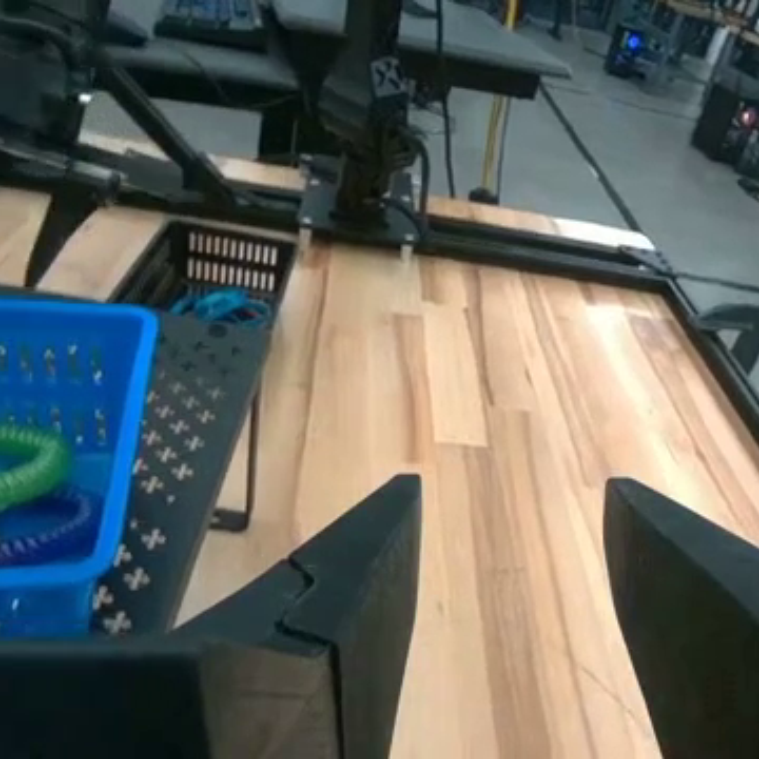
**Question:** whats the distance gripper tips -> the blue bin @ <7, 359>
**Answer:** approx. 19.9 cm

